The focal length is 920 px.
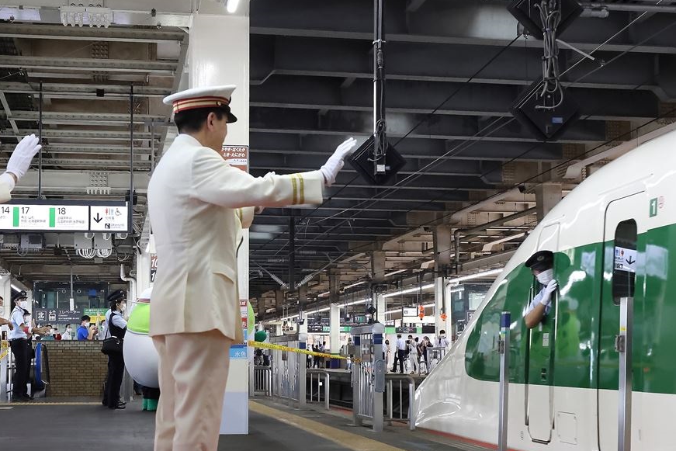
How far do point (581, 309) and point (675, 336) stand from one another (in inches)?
53.0

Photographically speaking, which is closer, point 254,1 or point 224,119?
point 224,119

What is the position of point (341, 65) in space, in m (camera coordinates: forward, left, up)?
(14.80, -0.04, 2.51)

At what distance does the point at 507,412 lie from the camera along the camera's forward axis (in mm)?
8101

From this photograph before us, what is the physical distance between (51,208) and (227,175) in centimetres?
1228

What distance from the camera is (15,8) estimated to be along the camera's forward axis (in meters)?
11.0

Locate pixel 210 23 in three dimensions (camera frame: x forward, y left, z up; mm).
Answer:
(10666, 1463, 2303)

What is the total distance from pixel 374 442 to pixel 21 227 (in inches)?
319

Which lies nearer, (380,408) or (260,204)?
(260,204)

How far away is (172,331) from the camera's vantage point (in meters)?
3.30

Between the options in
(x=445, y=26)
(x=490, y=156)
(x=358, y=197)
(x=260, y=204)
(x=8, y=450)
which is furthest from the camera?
(x=358, y=197)

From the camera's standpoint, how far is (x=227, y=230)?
3.44 metres

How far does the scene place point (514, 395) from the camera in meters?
8.64

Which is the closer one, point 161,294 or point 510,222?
point 161,294

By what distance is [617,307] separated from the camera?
693cm

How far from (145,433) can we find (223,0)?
476 cm

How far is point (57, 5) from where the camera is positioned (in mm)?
11003

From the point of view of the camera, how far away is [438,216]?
100 feet

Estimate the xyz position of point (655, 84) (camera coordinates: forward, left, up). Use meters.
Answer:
(16.14, -5.33, 2.35)

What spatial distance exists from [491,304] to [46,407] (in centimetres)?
828

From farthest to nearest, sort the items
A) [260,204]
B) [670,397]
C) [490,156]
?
[490,156], [670,397], [260,204]

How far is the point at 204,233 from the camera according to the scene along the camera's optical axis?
11.2ft

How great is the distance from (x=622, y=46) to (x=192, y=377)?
1193cm
